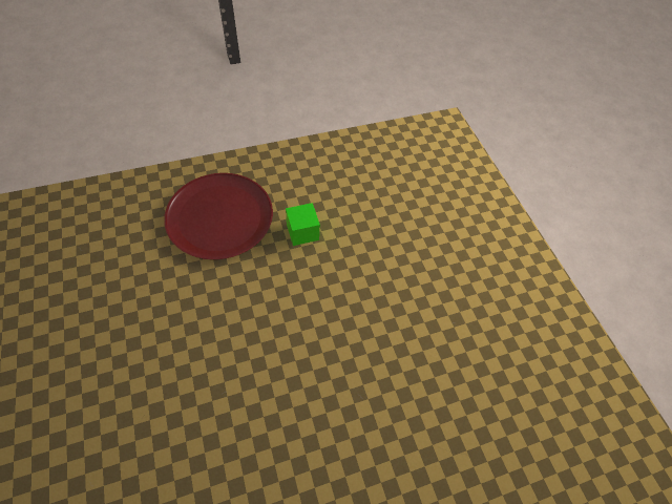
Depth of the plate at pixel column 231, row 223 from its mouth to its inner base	0.8 centimeters
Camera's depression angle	58 degrees
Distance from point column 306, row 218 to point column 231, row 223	10.6 centimeters
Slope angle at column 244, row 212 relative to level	0 degrees
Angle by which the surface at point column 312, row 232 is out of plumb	0 degrees
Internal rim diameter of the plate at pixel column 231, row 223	13.7 centimeters
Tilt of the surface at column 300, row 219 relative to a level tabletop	0 degrees
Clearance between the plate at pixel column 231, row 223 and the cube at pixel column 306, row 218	1.9 centimeters
